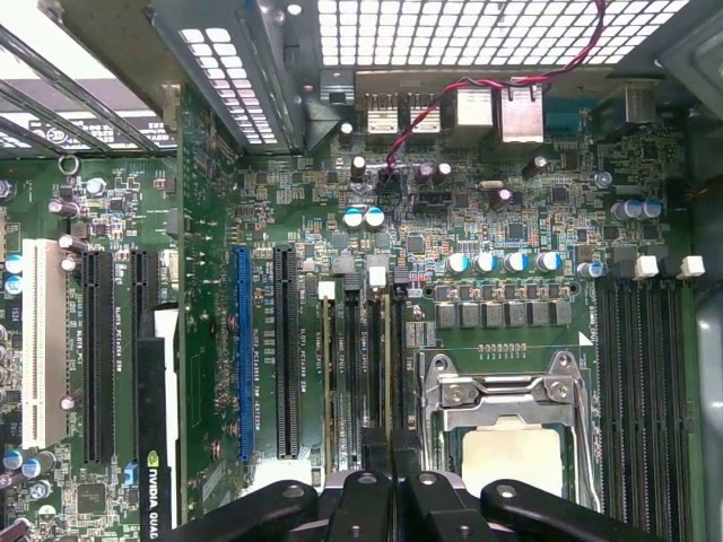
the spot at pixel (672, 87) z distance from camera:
186 mm
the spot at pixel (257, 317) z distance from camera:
198 mm
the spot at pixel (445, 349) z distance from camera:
200 mm
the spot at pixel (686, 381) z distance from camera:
202 mm
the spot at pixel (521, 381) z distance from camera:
196 mm
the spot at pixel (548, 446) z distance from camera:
192 mm
